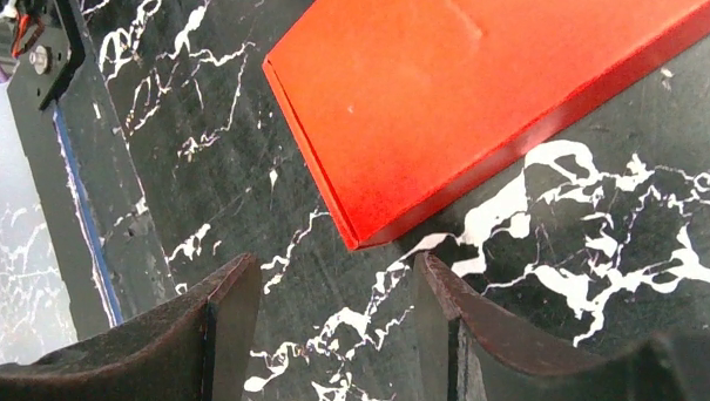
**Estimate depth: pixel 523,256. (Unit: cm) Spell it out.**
Sixteen centimetres

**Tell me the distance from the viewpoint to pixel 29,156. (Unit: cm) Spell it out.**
Thirty-nine centimetres

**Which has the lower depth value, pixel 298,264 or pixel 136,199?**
Pixel 298,264

